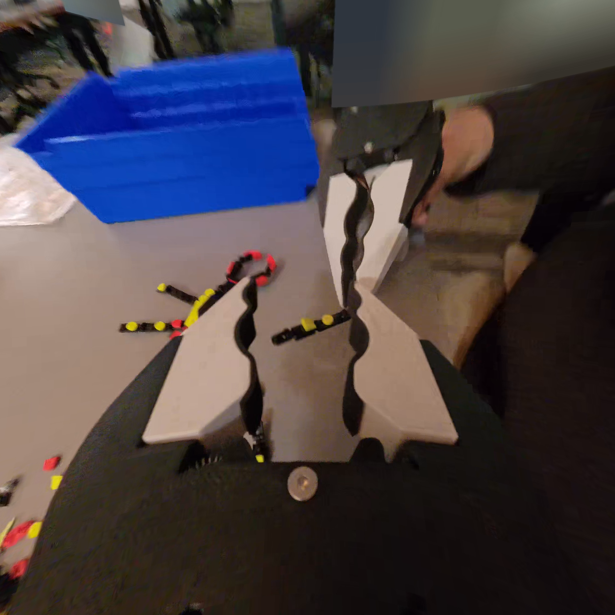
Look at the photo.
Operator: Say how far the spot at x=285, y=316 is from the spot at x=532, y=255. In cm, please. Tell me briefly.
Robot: 28 centimetres
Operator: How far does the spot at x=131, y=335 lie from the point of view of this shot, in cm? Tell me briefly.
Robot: I'd say 24 centimetres.
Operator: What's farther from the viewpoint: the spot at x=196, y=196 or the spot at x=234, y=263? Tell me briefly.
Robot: The spot at x=196, y=196, by depth.
